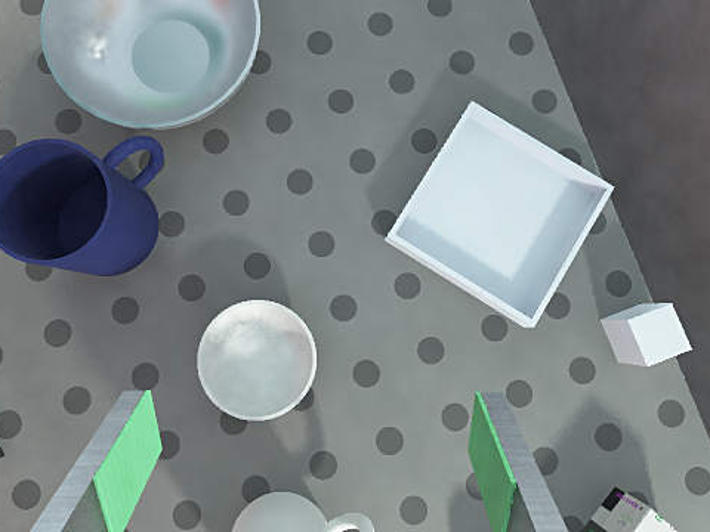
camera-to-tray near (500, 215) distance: 411 millimetres
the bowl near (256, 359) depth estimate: 384 millimetres
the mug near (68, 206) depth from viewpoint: 387 millimetres
